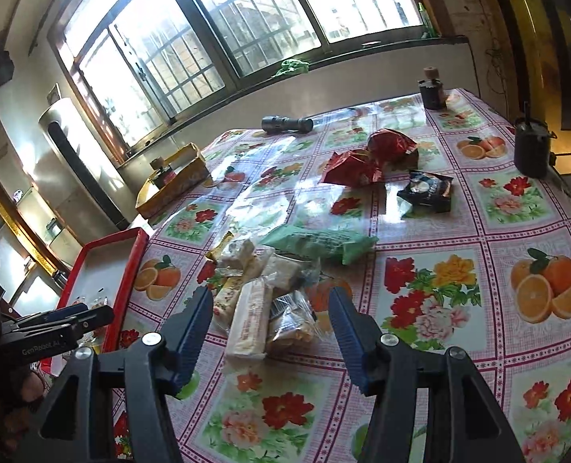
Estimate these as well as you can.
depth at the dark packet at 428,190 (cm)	24.3
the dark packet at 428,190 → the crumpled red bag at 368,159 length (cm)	9.7
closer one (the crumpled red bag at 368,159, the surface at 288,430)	surface at 288,430
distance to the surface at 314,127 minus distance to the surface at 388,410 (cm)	53.6
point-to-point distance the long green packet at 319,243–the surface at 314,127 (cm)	43.5
